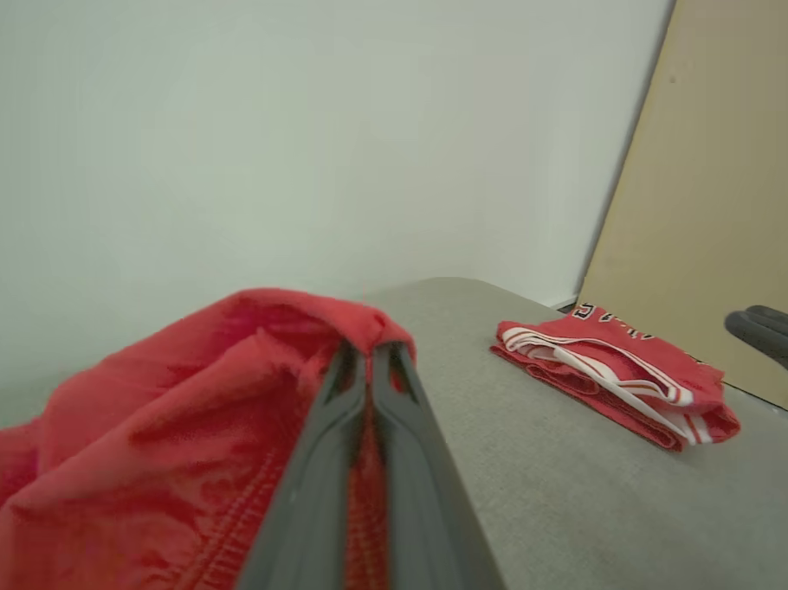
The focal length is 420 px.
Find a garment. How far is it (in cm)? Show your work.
Position in the image: (610, 364)
Edge pixels: (537, 325), (735, 433)
Apparent size = sqrt((735 - 537)^2 + (433 - 325)^2) = 226 px
True size ≈ 18.3 cm
Distance from the camera = focal length * true size / apparent size = 420 * 18.3 / 226 = 34.0 cm
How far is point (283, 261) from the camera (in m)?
0.552
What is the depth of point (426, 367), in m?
0.370
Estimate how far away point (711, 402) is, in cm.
29.6
